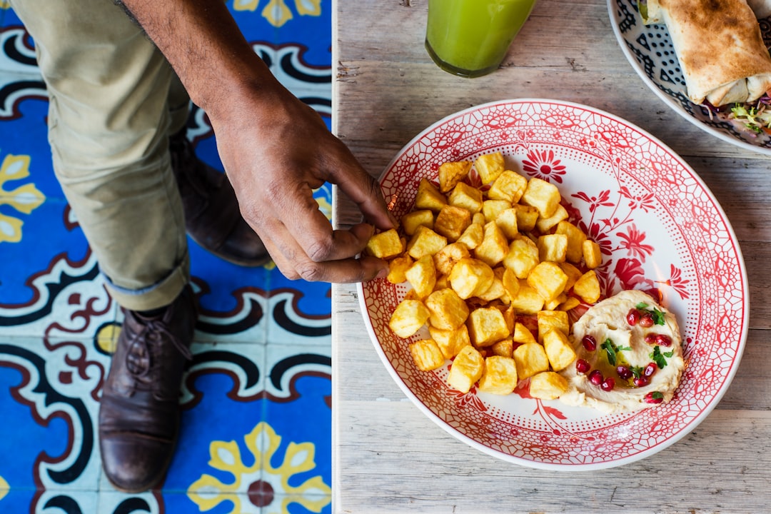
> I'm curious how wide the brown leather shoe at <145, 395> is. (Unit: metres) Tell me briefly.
Looks like 0.09 m.
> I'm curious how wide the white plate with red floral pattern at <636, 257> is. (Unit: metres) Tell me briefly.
Looks like 0.29 m.
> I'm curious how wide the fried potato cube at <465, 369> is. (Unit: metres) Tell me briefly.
Looks like 0.02 m.
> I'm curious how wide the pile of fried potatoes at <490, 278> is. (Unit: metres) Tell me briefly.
Looks like 0.16 m.
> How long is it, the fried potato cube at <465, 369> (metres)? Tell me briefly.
It measures roughly 0.03 m.
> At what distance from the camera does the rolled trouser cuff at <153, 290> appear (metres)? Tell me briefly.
I'd estimate 0.96 m.
